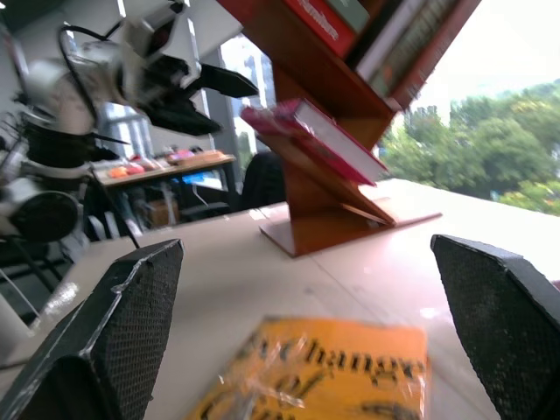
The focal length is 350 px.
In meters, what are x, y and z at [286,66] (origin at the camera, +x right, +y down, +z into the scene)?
(0.018, -0.220, 0.527)

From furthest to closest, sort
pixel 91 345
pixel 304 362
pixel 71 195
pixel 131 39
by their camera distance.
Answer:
pixel 71 195, pixel 131 39, pixel 304 362, pixel 91 345

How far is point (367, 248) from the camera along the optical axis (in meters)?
0.485

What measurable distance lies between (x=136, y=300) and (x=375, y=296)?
33.0cm

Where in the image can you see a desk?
(162, 166)

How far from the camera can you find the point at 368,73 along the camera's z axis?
43.4 cm

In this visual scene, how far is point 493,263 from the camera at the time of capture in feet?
0.243

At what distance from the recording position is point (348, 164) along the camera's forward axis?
0.431 meters

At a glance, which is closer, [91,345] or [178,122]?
[91,345]

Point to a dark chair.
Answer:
(262, 179)

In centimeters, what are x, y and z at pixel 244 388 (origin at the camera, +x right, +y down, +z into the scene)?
(-2.0, 12.0, 23.1)

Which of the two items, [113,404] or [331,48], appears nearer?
[113,404]

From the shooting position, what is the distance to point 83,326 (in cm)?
6.1

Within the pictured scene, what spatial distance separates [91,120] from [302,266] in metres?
0.309

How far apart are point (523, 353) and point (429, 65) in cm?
45.0

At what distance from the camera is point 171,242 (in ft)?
0.319

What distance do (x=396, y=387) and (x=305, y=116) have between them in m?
0.276

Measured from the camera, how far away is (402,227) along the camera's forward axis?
0.535 m

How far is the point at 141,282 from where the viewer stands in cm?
7.4
